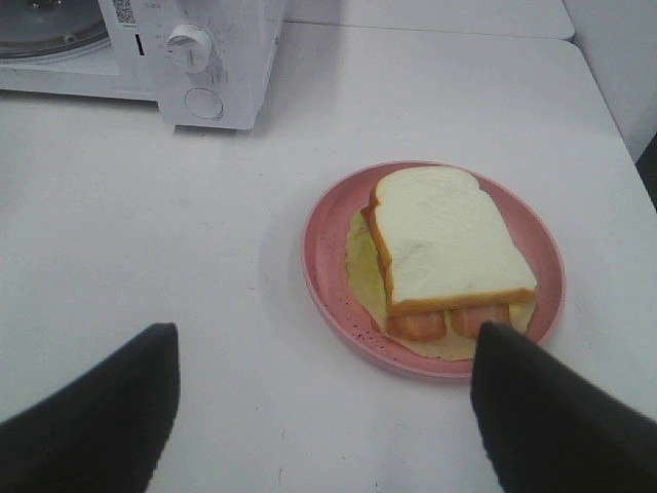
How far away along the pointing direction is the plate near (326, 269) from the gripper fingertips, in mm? 283 millimetres forward.
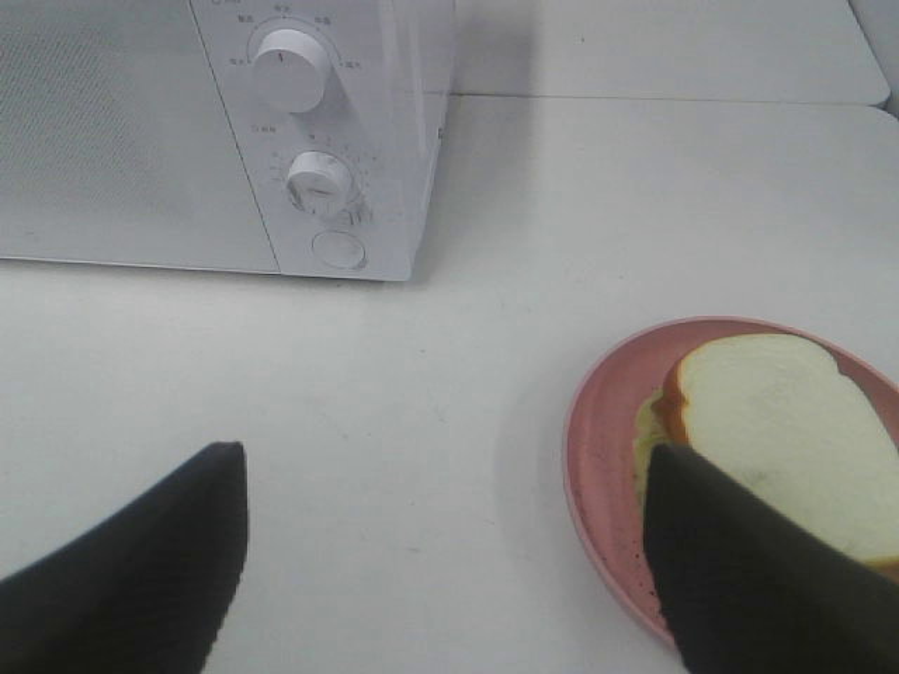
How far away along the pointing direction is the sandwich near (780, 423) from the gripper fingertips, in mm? 215 millimetres forward.
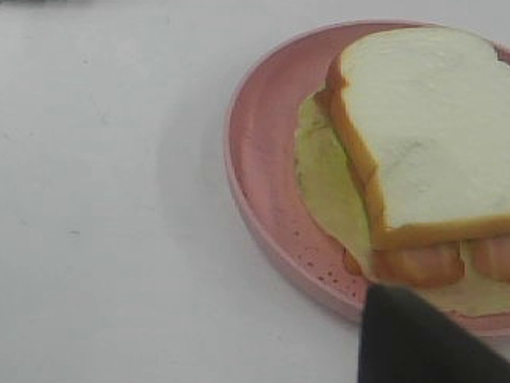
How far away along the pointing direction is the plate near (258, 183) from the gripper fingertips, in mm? 290 millimetres forward.
